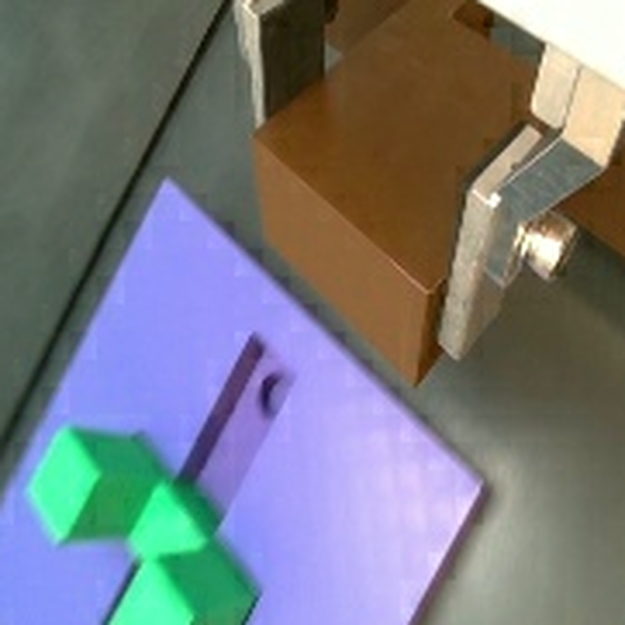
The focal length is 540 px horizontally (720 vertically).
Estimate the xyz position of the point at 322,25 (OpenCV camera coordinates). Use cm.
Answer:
(0.3, -6.5, 16.6)

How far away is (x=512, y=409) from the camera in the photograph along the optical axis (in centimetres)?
28.8

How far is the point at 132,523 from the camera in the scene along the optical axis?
0.29 metres

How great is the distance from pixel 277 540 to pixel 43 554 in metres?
0.16

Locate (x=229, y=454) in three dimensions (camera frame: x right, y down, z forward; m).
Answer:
(-0.047, 0.061, 0.312)

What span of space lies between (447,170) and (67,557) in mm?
282

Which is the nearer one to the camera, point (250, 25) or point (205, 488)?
point (250, 25)

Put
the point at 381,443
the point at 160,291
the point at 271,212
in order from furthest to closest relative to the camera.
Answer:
the point at 160,291 > the point at 381,443 > the point at 271,212

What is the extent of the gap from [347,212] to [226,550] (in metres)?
0.18

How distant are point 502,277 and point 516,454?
189 mm

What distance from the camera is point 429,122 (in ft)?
0.53

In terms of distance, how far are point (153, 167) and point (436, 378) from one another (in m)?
0.25

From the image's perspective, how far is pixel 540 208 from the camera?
0.360 ft

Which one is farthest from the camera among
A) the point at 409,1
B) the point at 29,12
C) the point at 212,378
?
the point at 29,12

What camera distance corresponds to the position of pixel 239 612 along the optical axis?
25.9 cm

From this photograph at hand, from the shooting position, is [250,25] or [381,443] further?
[381,443]

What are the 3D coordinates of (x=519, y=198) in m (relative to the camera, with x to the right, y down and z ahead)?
(0.043, -0.018, 0.111)

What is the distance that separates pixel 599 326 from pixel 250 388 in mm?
193

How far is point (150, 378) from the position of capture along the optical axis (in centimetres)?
31.8

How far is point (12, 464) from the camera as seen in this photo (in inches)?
16.51

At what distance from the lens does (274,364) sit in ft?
1.02

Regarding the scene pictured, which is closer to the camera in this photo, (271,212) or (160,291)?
(271,212)

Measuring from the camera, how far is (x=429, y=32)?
18.4cm
